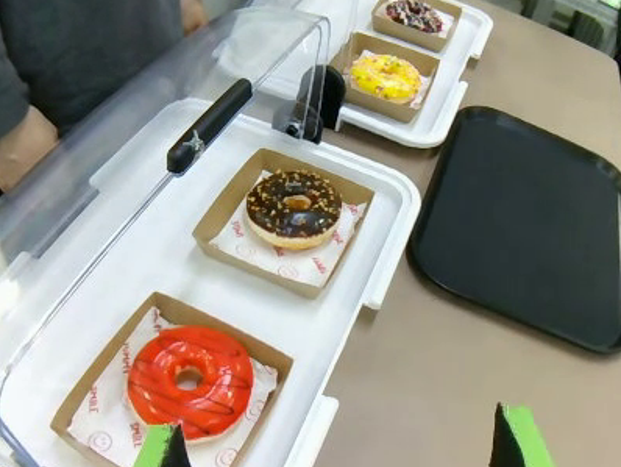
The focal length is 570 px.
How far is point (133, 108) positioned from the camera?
1.331 ft

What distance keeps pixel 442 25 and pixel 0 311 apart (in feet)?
2.653

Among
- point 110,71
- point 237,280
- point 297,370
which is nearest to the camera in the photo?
point 297,370

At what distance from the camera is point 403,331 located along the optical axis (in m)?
0.502

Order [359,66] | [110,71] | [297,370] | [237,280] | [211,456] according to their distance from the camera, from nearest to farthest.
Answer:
[211,456] < [297,370] < [237,280] < [110,71] < [359,66]

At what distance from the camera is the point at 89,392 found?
1.328 ft

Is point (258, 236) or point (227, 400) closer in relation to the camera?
point (227, 400)

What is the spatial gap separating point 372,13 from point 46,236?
70.4 cm

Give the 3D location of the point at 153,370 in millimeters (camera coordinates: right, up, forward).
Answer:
(-117, -102, 403)

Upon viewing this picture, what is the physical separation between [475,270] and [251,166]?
25.4 centimetres

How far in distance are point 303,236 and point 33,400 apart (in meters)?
0.281

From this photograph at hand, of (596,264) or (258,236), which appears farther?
(596,264)

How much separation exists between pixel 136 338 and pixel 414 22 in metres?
0.655

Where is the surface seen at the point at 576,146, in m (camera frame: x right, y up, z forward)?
(0.373, 0.126, 0.731)

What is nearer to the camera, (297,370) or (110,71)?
(297,370)

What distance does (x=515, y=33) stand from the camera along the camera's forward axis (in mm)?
973

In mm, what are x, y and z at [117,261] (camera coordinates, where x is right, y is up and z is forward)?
(-178, -25, 502)

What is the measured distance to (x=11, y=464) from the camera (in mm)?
345

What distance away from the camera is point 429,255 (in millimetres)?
569

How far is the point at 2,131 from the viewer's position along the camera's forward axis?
1.599 feet

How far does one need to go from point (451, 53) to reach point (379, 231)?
41.6 centimetres

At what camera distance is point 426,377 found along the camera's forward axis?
47.3 centimetres

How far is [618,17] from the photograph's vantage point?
54.03 inches
